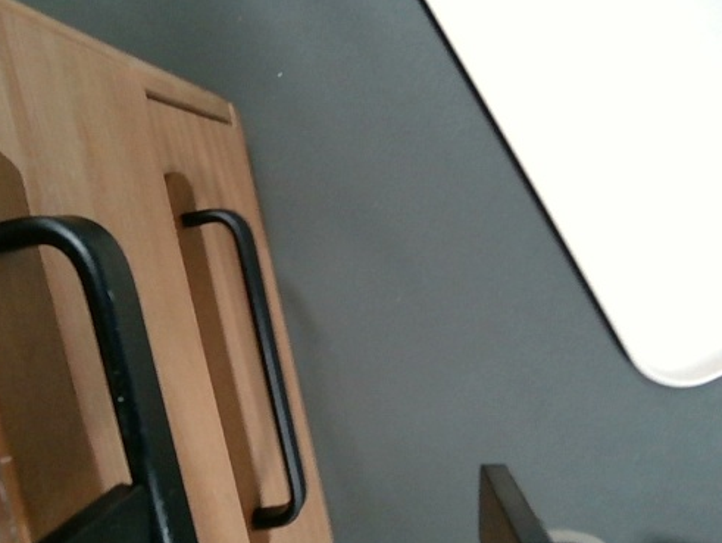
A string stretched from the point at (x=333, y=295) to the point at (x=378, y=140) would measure 115 millimetres.
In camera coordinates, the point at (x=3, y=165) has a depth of 160 millimetres.
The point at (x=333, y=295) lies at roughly 415 millimetres from the camera.
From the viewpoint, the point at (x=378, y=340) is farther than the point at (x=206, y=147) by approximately 78 millimetres.
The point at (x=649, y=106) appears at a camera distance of 366 millimetres.
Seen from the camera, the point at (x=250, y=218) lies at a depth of 392 millimetres.
